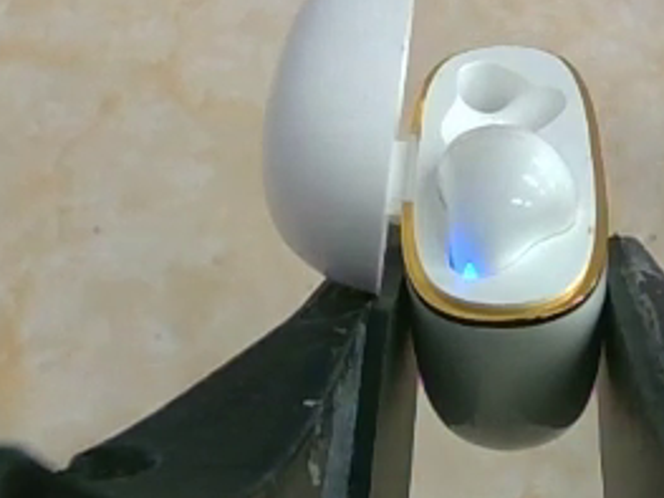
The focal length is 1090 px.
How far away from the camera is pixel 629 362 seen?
0.320ft

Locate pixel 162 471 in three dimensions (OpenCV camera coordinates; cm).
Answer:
(-1.1, 1.4, 7.5)

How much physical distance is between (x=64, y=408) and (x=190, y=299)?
6.5 cm

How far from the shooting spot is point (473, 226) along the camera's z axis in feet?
0.369

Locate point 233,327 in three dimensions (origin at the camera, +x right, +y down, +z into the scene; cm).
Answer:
(-3.8, 3.1, 46.1)

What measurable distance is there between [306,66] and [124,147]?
39.6cm

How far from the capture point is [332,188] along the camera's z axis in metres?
0.110

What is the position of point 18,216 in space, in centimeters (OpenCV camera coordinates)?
(-12.5, -1.5, 47.0)

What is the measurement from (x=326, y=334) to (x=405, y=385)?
0.020m

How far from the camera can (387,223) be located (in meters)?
0.114

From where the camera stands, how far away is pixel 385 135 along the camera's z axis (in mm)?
111

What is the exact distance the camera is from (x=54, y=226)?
0.471m

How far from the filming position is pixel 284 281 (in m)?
0.478

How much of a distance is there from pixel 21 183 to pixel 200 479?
0.426 meters

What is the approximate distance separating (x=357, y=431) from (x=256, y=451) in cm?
1.5

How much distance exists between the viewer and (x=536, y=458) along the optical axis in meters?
0.454

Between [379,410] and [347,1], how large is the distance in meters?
0.045

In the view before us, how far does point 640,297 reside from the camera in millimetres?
112
